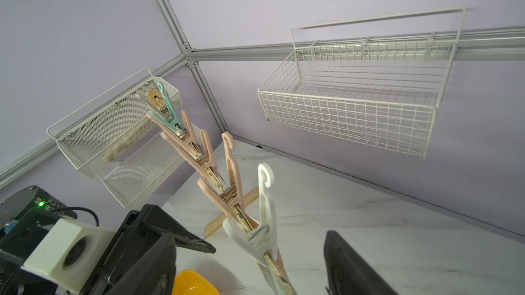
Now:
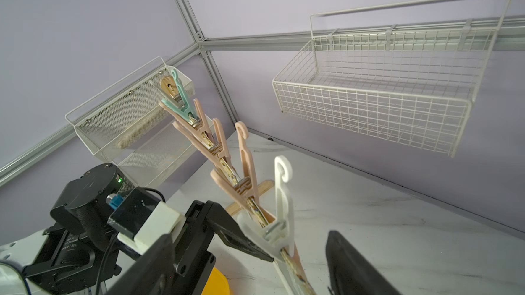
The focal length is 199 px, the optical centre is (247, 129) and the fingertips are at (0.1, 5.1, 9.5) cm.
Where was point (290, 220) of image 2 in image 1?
[273, 224]
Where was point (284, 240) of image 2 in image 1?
[267, 244]
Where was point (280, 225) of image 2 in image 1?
[264, 230]
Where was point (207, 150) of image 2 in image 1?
[194, 160]
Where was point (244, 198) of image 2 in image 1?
[230, 207]
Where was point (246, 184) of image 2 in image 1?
[232, 193]
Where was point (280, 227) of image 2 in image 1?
[264, 231]
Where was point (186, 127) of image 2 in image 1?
[173, 138]
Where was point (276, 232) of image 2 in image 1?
[260, 237]
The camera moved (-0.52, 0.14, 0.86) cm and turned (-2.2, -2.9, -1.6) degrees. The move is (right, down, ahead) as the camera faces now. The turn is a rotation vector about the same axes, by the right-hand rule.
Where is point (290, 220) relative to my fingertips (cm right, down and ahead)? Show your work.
In image 1: (273, 224)
Lens distortion: small
With the camera's turn undone = (273, 224) rotated by (2.2, 2.9, 1.6) degrees = (280, 216)
Disparity in x = 280 - 290 = -10 px
Pixels from centre = 280 - 247 = 33 px
Depth = (focal length * move right - pixels from centre * move ahead) / disparity = (199 * (-0.52) - 33 * 0.86) / (-10) = (-103.48 - 28.38) / (-10) = -131.86 / (-10) = 13.2 cm
Right of the camera: about 2.9 cm
Down from the camera: about 5.6 cm
From the fingertips = (right, down, depth) - fingertips = (2.9, 5.6, 13.2) - (0.1, 5.1, 9.5) = (2.8, 0.5, 3.7) cm
Is that point where the fingertips would close? no
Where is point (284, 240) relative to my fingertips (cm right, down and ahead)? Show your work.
In image 1: (267, 244)
Lens distortion: small
With the camera's turn undone = (267, 244) rotated by (2.2, 2.9, 1.6) degrees = (274, 235)
Disparity in x = 274 - 284 = -10 px
Pixels from centre = 274 - 247 = 27 px
Depth = (focal length * move right - pixels from centre * move ahead) / disparity = (199 * (-0.52) - 27 * 0.86) / (-10) = (-103.48 - 23.22) / (-10) = -126.7 / (-10) = 12.7 cm
Right of the camera: about 2.3 cm
Down from the camera: about 6.6 cm
From the fingertips = (right, down, depth) - fingertips = (2.3, 6.6, 12.7) - (0.1, 5.1, 9.5) = (2.2, 1.5, 3.2) cm
Is that point where the fingertips would close? no
